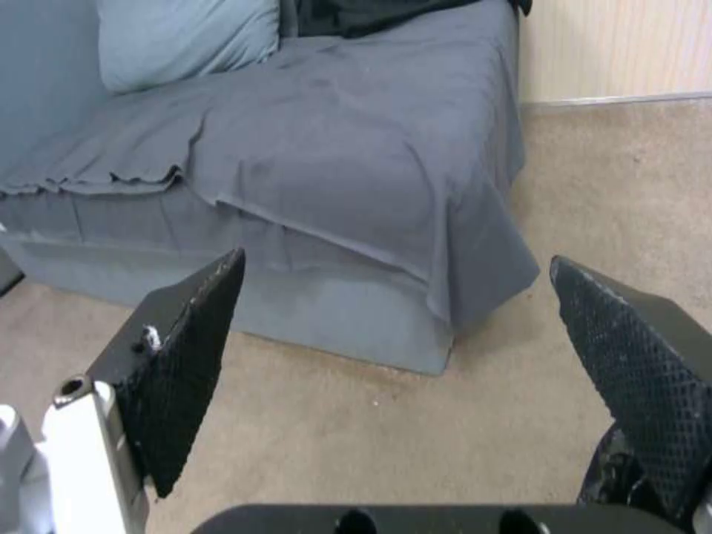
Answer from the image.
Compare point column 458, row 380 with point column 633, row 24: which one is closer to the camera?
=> point column 458, row 380
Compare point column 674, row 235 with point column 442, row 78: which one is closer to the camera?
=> point column 442, row 78
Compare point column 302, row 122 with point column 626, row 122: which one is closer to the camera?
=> point column 302, row 122
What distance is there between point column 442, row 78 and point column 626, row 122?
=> about 61 centimetres
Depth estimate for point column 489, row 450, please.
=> about 49 centimetres
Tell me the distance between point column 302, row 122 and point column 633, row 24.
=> about 83 centimetres
